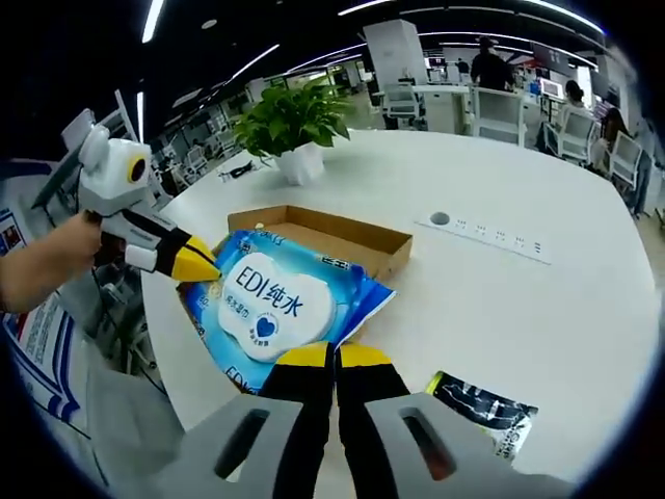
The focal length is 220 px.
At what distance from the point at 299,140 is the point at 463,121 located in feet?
10.579

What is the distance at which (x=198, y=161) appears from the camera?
167.20 inches

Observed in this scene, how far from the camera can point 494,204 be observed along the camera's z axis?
1.240 ft

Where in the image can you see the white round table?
(520, 301)

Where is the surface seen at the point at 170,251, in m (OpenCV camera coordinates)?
(-0.146, 0.005, 0.157)

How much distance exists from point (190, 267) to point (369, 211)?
386mm

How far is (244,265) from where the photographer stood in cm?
18.2

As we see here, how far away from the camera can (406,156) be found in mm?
643

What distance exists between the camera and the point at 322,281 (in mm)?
148

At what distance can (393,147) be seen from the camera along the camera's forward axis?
0.730 metres

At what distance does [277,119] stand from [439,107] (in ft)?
8.927

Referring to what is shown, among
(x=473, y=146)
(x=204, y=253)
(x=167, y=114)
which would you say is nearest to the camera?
(x=204, y=253)

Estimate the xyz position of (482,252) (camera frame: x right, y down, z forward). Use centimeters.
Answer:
(25.2, 1.1, 30.9)

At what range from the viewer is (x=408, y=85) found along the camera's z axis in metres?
2.229

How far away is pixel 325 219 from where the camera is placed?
1.398 ft

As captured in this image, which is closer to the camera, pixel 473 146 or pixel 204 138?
pixel 473 146

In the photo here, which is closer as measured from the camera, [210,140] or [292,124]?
[292,124]

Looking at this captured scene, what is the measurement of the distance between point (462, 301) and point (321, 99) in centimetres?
59.6
